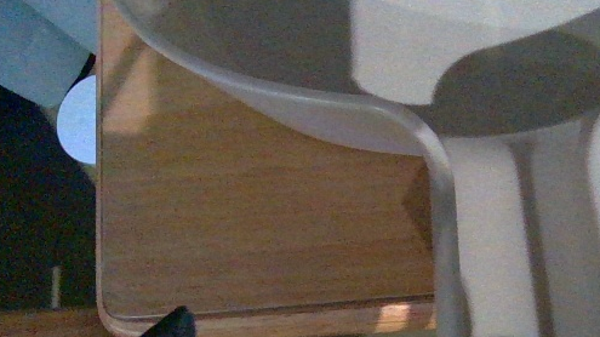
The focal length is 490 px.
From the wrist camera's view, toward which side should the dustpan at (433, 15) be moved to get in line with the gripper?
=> left
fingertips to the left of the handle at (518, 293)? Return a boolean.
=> True
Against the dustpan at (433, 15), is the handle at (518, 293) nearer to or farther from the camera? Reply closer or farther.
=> closer
